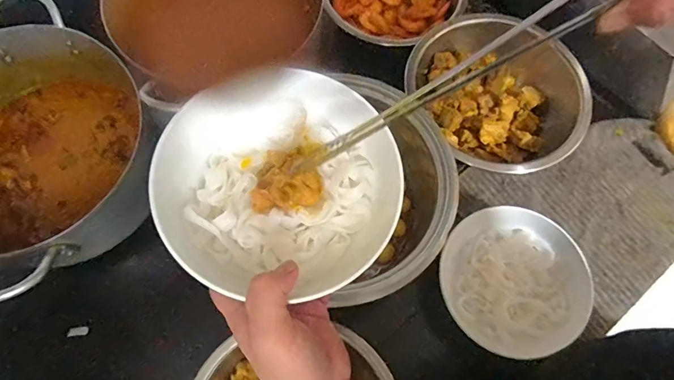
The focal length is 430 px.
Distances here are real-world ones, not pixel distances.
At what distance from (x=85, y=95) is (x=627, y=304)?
0.772 meters

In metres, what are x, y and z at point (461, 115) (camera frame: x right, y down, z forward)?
(0.178, -0.106, 0.611)

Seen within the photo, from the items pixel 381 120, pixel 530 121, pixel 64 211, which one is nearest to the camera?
pixel 381 120

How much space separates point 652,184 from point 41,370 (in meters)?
0.862

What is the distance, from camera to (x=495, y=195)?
602 mm

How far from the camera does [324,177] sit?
1.073 ft

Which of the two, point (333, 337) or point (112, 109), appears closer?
point (333, 337)

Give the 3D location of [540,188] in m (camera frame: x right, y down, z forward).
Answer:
(0.288, -0.003, 0.606)

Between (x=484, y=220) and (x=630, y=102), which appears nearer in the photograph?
(x=484, y=220)

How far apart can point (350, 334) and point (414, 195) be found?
20.2 cm

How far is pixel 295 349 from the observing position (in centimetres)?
25.0

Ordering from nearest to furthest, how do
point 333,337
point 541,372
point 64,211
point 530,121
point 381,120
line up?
point 381,120 → point 333,337 → point 541,372 → point 64,211 → point 530,121

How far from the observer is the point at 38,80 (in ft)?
1.894

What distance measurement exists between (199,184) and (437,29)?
0.435m

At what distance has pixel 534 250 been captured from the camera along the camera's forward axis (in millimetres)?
534

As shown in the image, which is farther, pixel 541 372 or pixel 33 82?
pixel 33 82

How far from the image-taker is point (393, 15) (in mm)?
675

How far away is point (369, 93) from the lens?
1.703 feet

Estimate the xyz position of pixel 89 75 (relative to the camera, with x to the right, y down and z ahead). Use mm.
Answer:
(-338, -157, 584)

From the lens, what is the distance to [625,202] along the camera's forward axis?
1.969 feet

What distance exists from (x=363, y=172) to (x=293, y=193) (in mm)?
62

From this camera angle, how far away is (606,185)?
607mm

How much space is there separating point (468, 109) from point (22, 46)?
595 mm
